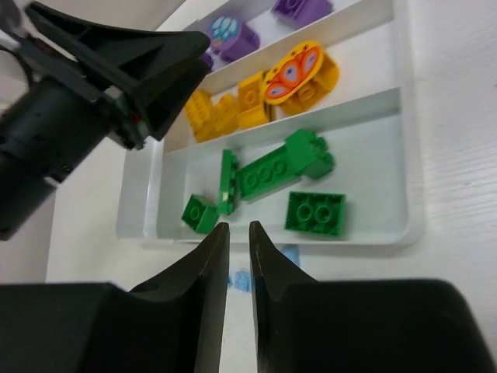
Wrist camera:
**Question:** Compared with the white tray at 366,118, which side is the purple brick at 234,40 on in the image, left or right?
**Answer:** Left.

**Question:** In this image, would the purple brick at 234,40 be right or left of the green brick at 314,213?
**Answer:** Left.

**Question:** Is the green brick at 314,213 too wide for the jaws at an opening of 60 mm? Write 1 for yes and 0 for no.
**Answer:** 0

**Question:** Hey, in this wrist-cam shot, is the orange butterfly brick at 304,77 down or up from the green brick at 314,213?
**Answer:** Up.

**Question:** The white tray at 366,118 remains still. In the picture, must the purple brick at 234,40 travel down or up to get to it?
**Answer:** Down.

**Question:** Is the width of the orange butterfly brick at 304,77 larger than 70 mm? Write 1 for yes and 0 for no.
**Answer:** 0

